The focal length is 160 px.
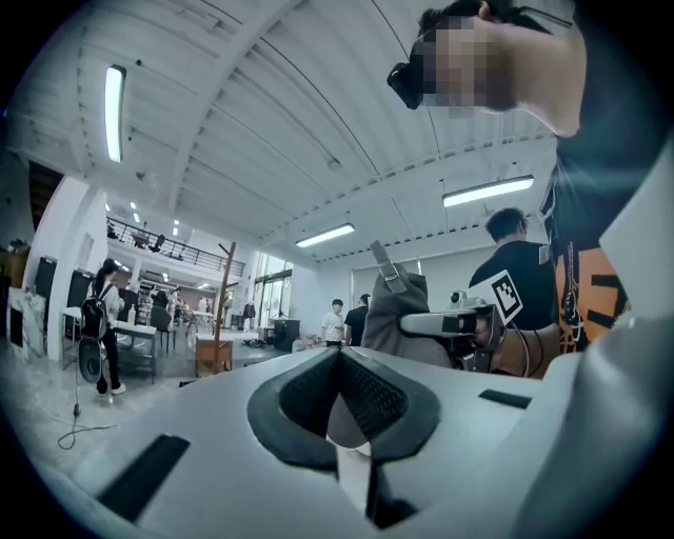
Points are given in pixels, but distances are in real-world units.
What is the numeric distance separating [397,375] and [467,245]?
145.53 inches

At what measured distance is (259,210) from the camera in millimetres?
2402

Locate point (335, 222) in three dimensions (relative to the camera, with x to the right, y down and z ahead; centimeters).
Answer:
(-5.0, -82.4, 277.9)

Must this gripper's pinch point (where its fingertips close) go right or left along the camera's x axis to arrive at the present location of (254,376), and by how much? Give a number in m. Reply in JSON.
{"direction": "left", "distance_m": 0.048}

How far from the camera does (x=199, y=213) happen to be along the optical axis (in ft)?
7.602

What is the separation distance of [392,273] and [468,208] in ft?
9.716

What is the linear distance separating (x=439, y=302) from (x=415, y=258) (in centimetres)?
108.0

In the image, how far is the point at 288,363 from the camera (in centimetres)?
7.9

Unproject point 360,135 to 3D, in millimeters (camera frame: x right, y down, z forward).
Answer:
(215, -1281, 1254)

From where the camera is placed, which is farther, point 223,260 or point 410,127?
point 223,260

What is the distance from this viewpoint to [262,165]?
158.4 centimetres

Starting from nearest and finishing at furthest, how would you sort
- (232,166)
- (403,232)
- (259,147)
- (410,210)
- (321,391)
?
(321,391)
(259,147)
(232,166)
(410,210)
(403,232)

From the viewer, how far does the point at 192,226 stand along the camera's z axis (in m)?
2.277

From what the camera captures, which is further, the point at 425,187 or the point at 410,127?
the point at 425,187

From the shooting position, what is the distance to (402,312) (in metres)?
0.188

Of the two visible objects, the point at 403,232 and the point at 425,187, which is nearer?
the point at 425,187

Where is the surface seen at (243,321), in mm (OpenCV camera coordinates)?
(-3569, 2014, 5335)

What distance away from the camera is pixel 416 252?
10.733 feet

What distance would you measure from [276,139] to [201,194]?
5.332ft

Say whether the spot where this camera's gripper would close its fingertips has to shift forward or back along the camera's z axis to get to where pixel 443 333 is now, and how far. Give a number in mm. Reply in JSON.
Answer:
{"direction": "forward", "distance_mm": 53}

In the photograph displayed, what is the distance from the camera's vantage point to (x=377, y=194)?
6.330 ft

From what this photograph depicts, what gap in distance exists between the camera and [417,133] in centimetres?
115.7

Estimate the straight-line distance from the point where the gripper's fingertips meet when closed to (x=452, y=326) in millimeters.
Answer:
142

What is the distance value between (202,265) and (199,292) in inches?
40.83

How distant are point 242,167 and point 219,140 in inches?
17.20

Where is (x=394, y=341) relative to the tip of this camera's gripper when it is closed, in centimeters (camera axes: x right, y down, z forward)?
(6.2, 3.8, 7.1)

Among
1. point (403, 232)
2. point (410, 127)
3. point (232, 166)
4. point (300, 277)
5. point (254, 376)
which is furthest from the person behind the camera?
point (300, 277)
